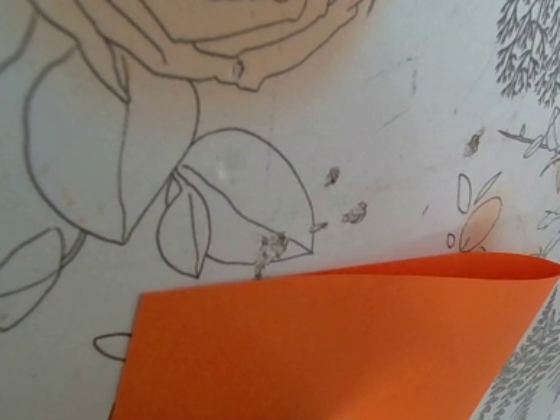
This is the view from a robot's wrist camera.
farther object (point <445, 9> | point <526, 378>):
Point <526, 378>
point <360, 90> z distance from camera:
6.6 centimetres
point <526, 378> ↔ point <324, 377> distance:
13.1 centimetres
